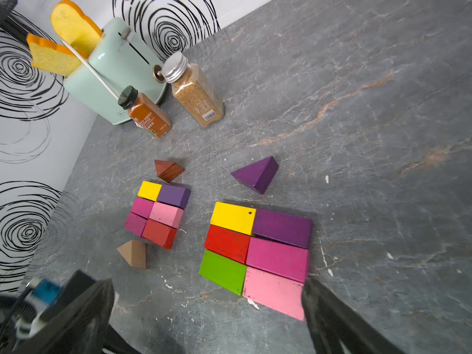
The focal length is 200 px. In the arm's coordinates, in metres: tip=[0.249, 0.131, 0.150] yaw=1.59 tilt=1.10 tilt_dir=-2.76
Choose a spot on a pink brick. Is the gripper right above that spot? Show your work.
Pink brick: pixel (269, 289)
Where the gripper would land: (287, 294)
Offset right in the picture: about -0.016 m
Offset up in the picture: about 0.004 m
Picture right, in the arm's axes = (cos(yaw), sin(yaw)) = (cos(1.59), sin(1.59)) = (-0.019, 1.000)
Picture up, in the arm's axes = (-sin(yaw), cos(yaw)) = (-1.000, -0.019)
Move = offset right * picture right + offset up * picture up = -0.016 * (-0.019, 1.000) + 0.004 * (-1.000, -0.019) = (-0.004, -0.016) m
New position = tip + move = (0.249, 0.131) + (-0.004, -0.016) = (0.245, 0.115) m
Length of the move = sqrt((-0.004)^2 + (-0.016)^2) = 0.016 m
Lined up (within 0.02 m)? 0.016 < 0.02, so yes
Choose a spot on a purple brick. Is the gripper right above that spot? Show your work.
Purple brick: pixel (283, 227)
Where the gripper would land: (287, 294)
Offset right in the picture: about 0.007 m (as if seen from straight overhead; perspective puts the point's pixel left of the landing spot)
Offset up in the picture: about 0.059 m
Picture right, in the arm's axes = (cos(yaw), sin(yaw)) = (cos(1.59), sin(1.59)) = (-0.019, 1.000)
Picture up, in the arm's axes = (-sin(yaw), cos(yaw)) = (-1.000, -0.019)
Move = offset right * picture right + offset up * picture up = 0.007 * (-0.019, 1.000) + 0.059 * (-1.000, -0.019) = (-0.059, 0.006) m
New position = tip + move = (0.249, 0.131) + (-0.059, 0.006) = (0.190, 0.137) m
Length of the move = sqrt((-0.059)^2 + 0.006^2) = 0.059 m
Lined up (within 0.02 m)? 0.059 >= 0.02, so no
